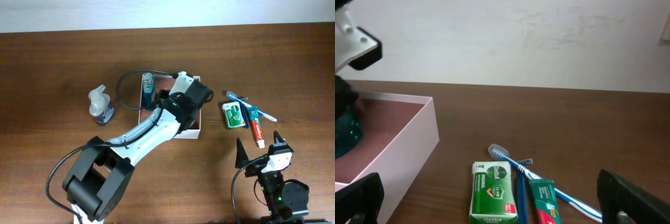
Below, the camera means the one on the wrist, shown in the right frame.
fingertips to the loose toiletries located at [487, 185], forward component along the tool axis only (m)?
0.127
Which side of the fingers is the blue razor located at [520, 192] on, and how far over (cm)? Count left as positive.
-5.0
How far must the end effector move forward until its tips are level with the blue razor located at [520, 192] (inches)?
5.2
